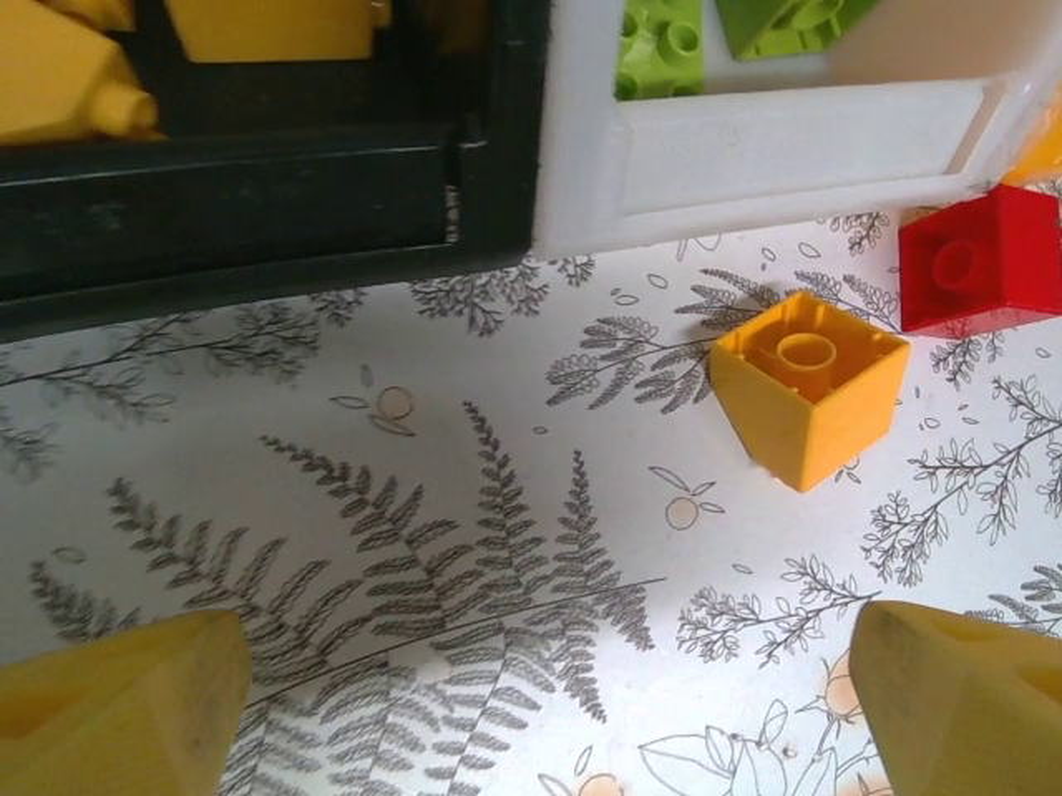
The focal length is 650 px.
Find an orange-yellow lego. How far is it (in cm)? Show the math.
Pixel: (805, 377)
Edges: (737, 430), (893, 336)
Apparent span = √((893 - 737)² + (430 - 336)²) = 182 px
True span ≈ 4.1 cm
Depth = focal length × true span / apparent span = 650 × 4.1 / 182 = 14.6 cm
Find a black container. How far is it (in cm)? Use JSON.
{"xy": [301, 178], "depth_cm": 10.0}
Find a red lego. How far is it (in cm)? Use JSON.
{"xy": [983, 257], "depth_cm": 16.2}
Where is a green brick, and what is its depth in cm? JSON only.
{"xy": [765, 29], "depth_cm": 16.5}
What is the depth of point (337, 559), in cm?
13.5
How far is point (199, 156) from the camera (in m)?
0.10
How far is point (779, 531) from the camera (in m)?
0.16
